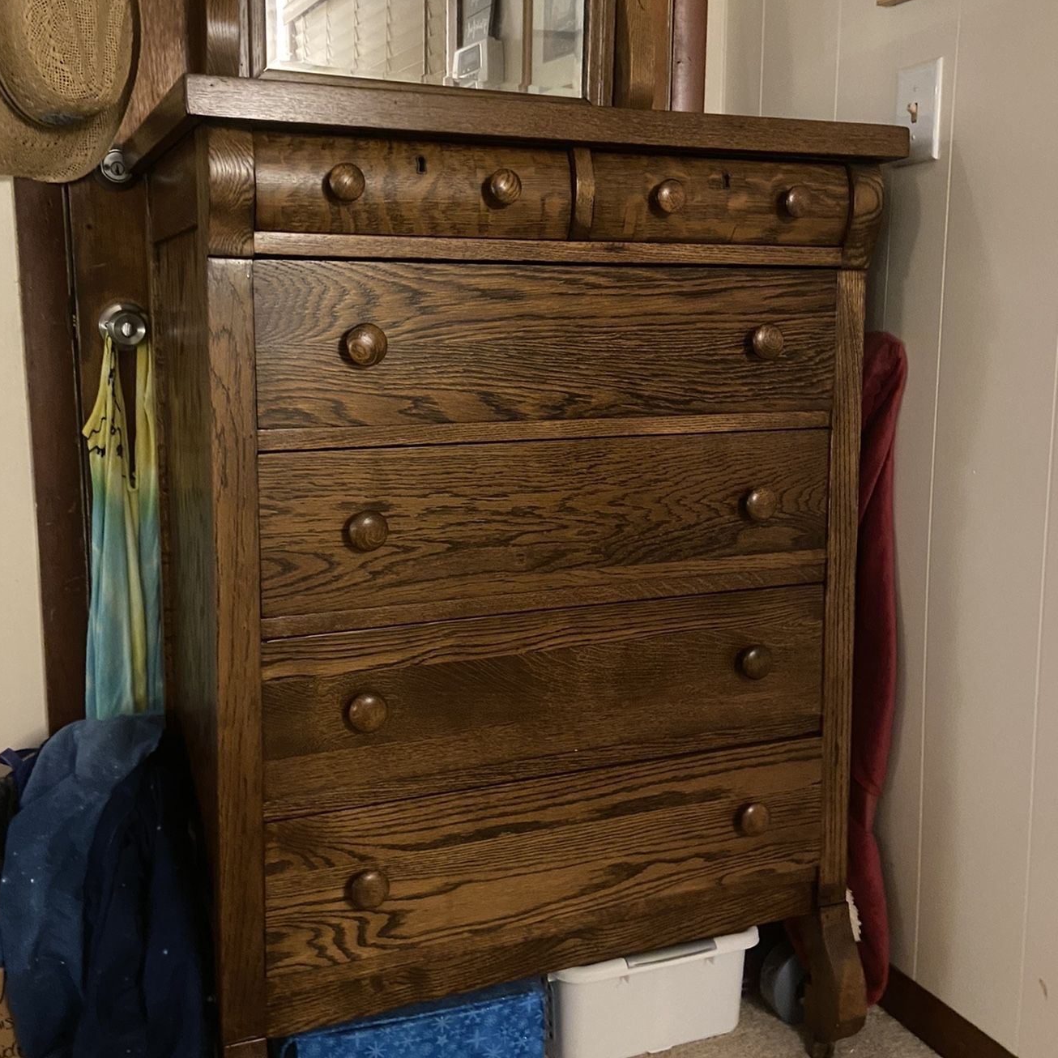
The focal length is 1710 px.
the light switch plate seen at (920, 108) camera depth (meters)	2.009
